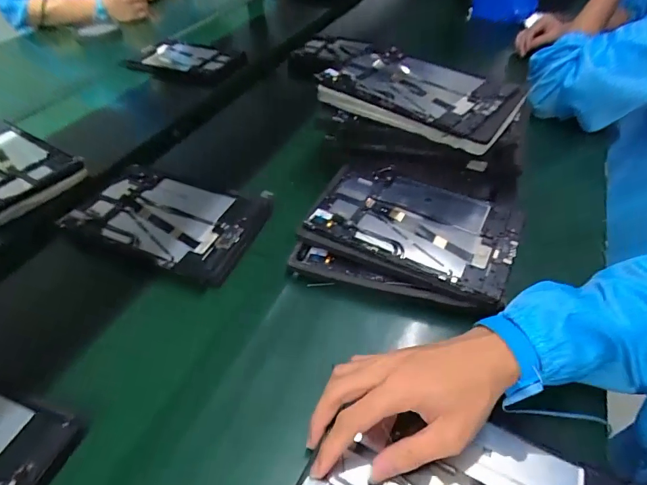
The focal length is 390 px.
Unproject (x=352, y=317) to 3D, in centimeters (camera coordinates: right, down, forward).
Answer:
(3.5, 9.0, 46.1)

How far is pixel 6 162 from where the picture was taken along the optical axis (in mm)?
633

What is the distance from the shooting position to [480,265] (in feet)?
1.407

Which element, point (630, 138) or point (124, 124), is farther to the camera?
point (124, 124)

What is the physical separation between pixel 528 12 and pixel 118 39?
110.0cm

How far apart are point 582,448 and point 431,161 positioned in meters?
0.358

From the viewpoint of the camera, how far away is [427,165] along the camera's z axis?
52.4 cm

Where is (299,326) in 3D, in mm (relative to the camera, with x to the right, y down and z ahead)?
(-28, 102, 461)

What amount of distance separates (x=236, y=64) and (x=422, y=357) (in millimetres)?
768

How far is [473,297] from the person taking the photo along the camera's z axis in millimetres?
405

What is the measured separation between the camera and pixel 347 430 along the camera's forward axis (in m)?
0.286

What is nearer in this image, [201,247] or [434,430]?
[434,430]

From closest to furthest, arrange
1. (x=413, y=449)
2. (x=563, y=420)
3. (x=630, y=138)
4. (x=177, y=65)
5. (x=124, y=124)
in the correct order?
(x=413, y=449)
(x=563, y=420)
(x=630, y=138)
(x=177, y=65)
(x=124, y=124)

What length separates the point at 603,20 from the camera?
665 mm

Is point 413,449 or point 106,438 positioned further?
point 106,438

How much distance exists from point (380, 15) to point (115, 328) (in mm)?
1362

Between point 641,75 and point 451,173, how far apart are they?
1.127ft

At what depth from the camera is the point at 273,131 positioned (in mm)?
878

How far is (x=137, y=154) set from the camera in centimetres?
70.1

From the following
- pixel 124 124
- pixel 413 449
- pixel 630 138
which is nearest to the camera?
pixel 413 449

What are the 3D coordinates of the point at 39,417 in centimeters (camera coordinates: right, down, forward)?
(-25.6, 15.9, 35.1)

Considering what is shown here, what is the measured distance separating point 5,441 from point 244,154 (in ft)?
2.406

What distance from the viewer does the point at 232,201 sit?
0.552 m
